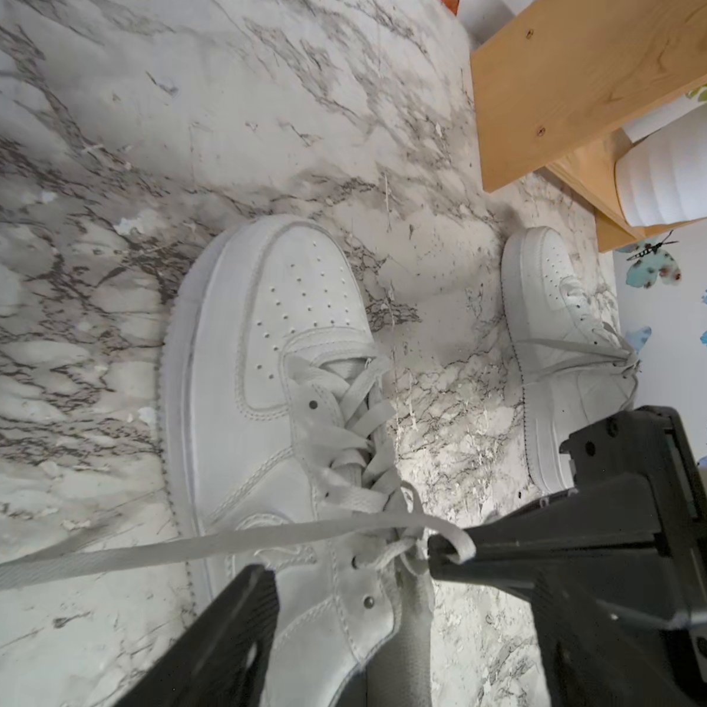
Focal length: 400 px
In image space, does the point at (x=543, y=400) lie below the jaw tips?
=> No.
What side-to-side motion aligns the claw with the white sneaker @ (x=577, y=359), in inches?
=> Close to 6.8 inches right.
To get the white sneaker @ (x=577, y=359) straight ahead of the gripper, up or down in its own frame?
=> You'd move down.
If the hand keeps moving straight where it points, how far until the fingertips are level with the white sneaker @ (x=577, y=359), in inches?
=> Still 11.4 inches.
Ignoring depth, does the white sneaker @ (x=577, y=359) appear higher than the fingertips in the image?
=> Yes.
